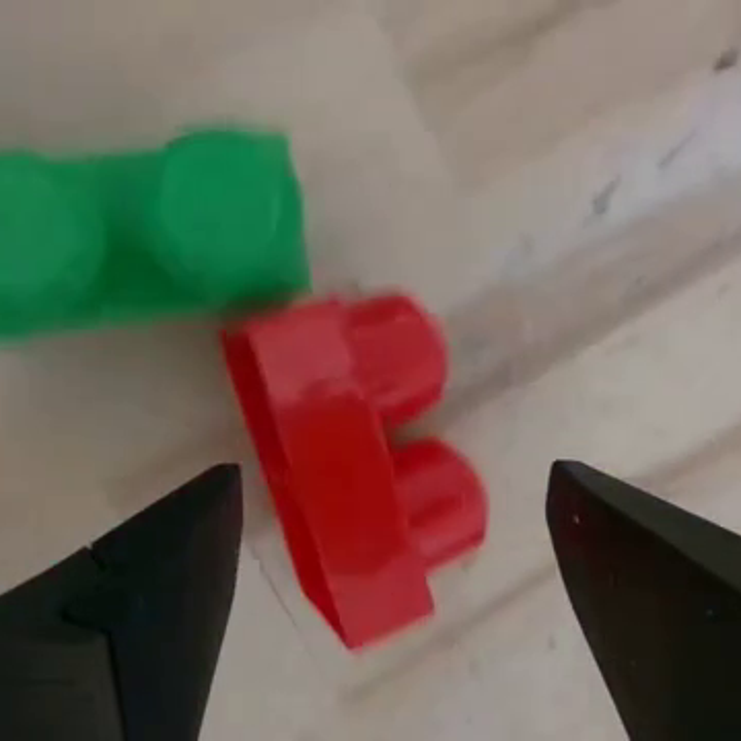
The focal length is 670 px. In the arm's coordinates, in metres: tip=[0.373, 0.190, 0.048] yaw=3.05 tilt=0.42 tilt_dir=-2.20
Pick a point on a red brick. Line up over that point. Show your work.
Red brick: at (357, 484)
Where the gripper would land: (376, 480)
Gap right in the picture: about -0.003 m
Gap up in the picture: about 0.000 m
Picture right, in the arm's axes = (cos(yaw), sin(yaw)) = (cos(3.05), sin(3.05)) = (-0.996, 0.091)
Picture up, in the arm's axes = (-sin(yaw), cos(yaw)) = (-0.091, -0.996)
Move = gap right * picture right + gap up * picture up = -0.003 * (-0.996, 0.091) + 0.000 * (-0.091, -0.996) = (0.003, 0.000) m
Target = tip + move = (0.373, 0.190) + (0.003, 0.000) = (0.376, 0.190) m
Distance to move = sqrt(0.003^2 + 0.000^2) = 0.003 m
Lined up before moving (within 0.02 m)? 0.003 < 0.02, so yes
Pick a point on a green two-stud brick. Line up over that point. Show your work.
Green two-stud brick: at (110, 231)
Where the gripper would land: (376, 480)
Gap right in the picture: about -0.045 m
Gap up in the picture: about 0.042 m
Picture right, in the arm's axes = (cos(yaw), sin(yaw)) = (cos(3.05), sin(3.05)) = (-0.996, 0.091)
Picture up, in the arm's axes = (-sin(yaw), cos(yaw)) = (-0.091, -0.996)
Move = gap right * picture right + gap up * picture up = -0.045 * (-0.996, 0.091) + 0.042 * (-0.091, -0.996) = (0.041, -0.046) m
Target = tip + move = (0.373, 0.190) + (0.041, -0.046) = (0.414, 0.144) m
Distance to move = sqrt(0.041^2 + (-0.046)^2) = 0.062 m
Lined up before moving (within 0.02 m)? 0.062 >= 0.02, so no
